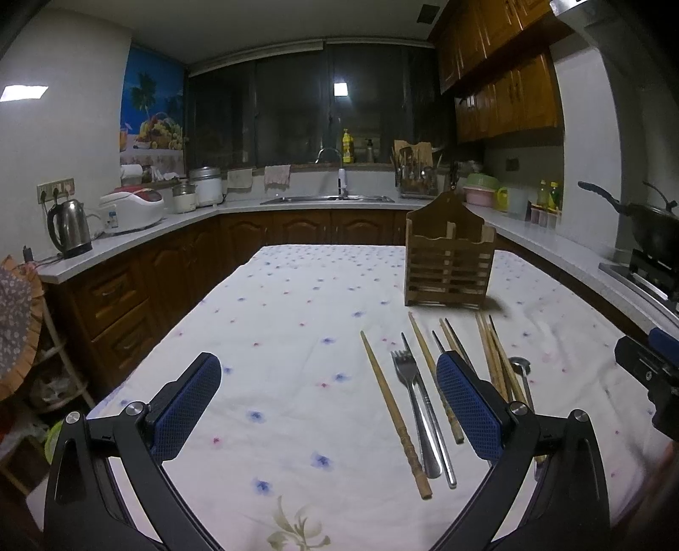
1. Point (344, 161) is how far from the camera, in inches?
70.4 in
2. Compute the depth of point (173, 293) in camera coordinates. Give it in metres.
1.114 m
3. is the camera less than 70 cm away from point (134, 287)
no
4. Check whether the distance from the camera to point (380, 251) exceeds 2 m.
no
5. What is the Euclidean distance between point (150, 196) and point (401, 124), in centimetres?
185.3 cm
